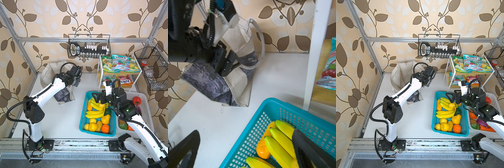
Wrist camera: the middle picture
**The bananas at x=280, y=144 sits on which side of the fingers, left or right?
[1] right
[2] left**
1

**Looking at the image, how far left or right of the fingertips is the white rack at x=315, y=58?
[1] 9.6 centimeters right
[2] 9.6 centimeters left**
1

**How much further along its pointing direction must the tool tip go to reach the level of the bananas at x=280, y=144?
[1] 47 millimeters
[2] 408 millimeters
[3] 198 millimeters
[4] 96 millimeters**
4

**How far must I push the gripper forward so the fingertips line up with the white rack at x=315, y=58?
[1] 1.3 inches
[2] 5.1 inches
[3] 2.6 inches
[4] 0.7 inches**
3

